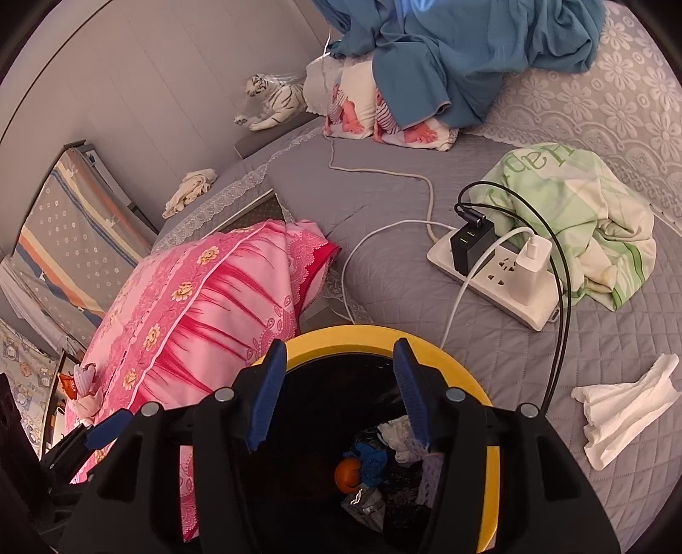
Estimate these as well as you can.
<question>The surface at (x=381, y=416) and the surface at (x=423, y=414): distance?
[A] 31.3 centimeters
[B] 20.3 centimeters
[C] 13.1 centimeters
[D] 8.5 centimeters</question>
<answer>A</answer>
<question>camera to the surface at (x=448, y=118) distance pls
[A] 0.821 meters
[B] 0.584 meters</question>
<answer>B</answer>
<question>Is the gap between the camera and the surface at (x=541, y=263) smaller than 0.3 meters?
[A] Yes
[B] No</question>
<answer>A</answer>
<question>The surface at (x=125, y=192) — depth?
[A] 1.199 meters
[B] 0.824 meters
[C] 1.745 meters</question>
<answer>C</answer>
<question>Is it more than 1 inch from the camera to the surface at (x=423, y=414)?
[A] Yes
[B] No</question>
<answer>A</answer>
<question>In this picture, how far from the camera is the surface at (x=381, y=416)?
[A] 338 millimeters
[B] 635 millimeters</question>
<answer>A</answer>
